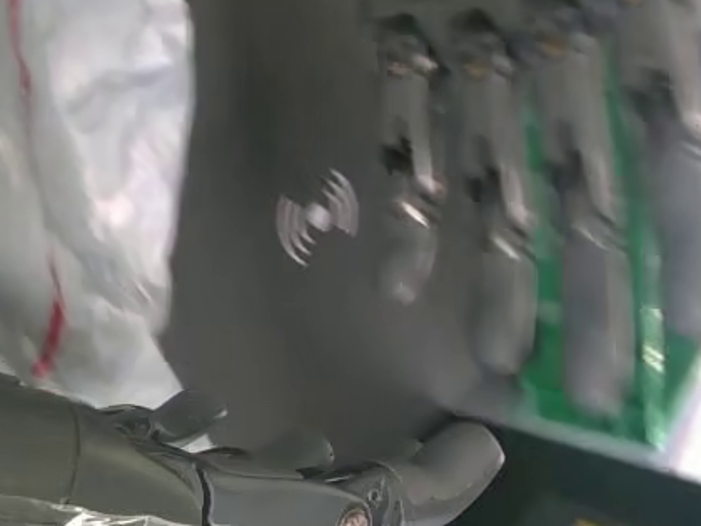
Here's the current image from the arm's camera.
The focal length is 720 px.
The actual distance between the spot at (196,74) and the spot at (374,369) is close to 20.5 cm.
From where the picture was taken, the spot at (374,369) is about 42.9 cm away.
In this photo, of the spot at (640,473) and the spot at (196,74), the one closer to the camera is the spot at (196,74).
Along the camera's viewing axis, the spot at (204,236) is 32.5 cm out.
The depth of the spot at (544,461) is 42.2 cm.
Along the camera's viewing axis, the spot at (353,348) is 41.3 cm out.
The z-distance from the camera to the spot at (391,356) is 44.2 cm.
